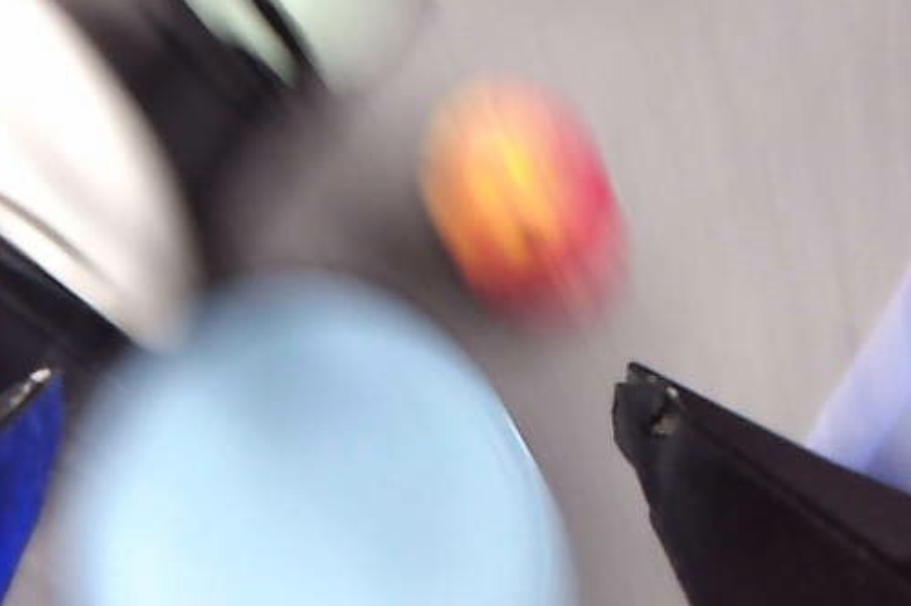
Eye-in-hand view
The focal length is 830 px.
How far forward of the tool tip is the plate at (313, 502), along the tool axis in cm? No need to be exact. Spell it out. eighteen centimetres
So is the plate at (313, 502) left of the fingers, or right of them? left
Determine, in the wrist camera frame, whether the TCP must shift up or down to point straight at the plate at (313, 502). down
